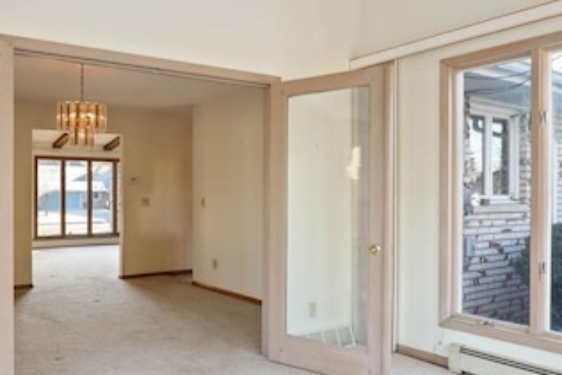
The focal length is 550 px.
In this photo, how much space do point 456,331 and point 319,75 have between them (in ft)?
6.94

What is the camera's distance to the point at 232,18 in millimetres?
3879

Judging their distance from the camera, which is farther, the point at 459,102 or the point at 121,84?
the point at 121,84

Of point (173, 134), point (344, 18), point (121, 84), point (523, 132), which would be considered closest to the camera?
point (523, 132)

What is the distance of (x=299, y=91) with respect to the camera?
13.1 ft

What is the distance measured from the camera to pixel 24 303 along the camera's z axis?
5.97 meters

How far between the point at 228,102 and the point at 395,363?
3.96 m

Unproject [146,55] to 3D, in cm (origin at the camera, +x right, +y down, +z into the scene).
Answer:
(-86, -84, 345)

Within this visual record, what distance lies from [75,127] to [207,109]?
6.50 feet

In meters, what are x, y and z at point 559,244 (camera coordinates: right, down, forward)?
(1.74, 0.36, 3.64)

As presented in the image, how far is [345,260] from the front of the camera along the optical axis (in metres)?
4.10

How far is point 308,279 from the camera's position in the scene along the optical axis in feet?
13.8

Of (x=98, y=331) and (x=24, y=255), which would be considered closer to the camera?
(x=98, y=331)

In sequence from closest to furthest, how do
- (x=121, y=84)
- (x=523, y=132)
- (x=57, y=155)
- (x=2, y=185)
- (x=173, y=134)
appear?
(x=2, y=185) → (x=523, y=132) → (x=121, y=84) → (x=173, y=134) → (x=57, y=155)

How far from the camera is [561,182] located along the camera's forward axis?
3.66 meters

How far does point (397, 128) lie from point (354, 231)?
3.17 ft

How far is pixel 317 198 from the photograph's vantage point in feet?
13.9

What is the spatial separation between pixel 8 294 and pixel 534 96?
11.2ft

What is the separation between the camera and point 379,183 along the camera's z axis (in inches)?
144

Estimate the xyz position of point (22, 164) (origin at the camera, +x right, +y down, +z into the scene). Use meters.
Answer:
(-3.66, -0.33, 7.47)

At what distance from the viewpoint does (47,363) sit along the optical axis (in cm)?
386

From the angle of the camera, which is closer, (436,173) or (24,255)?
(436,173)

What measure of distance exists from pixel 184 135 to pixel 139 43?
18.1ft
